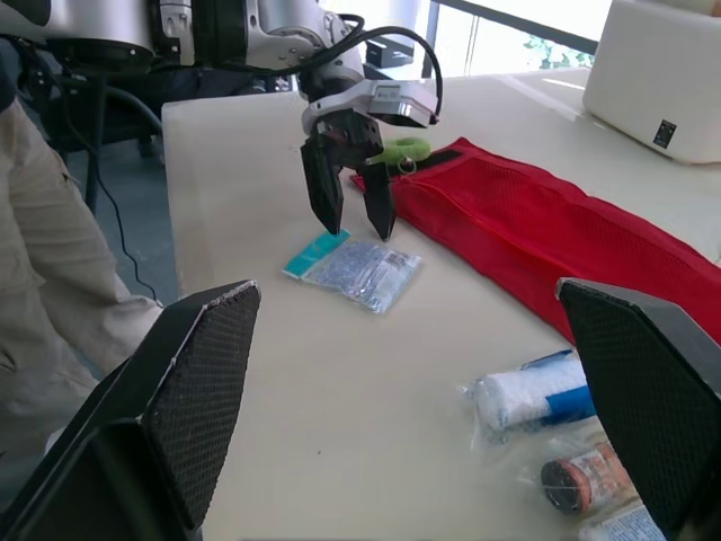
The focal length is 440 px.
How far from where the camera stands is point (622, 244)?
0.399 m

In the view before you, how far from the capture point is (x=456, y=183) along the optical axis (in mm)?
491

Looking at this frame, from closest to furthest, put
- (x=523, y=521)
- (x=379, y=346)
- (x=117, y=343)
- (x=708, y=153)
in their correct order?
(x=523, y=521)
(x=379, y=346)
(x=708, y=153)
(x=117, y=343)

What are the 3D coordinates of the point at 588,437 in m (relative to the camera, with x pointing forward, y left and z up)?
(0.268, -0.141, -0.104)

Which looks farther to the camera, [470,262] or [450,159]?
[450,159]

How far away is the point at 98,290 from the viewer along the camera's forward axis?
2.860 feet

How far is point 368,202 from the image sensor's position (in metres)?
0.425

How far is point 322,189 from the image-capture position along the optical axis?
37.0 cm

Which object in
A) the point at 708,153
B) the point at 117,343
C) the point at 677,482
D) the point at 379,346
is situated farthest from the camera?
the point at 117,343

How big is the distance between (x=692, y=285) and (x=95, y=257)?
956 millimetres

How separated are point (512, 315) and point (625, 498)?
0.486ft

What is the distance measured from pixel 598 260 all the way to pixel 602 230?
44mm

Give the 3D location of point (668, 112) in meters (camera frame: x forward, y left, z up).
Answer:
(0.549, -0.391, 0.200)

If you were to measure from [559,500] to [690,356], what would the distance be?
217 mm

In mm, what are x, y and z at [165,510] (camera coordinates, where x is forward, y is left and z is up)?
(62, 28, -35)

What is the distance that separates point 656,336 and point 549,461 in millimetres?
223

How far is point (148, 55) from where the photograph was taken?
1.053 ft

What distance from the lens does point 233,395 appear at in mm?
84

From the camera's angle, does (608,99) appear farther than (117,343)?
No

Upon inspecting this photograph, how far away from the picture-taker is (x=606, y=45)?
626mm

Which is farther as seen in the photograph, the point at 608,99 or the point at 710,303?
the point at 608,99

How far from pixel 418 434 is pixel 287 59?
0.313 m

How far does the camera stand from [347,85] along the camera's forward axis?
0.387 metres
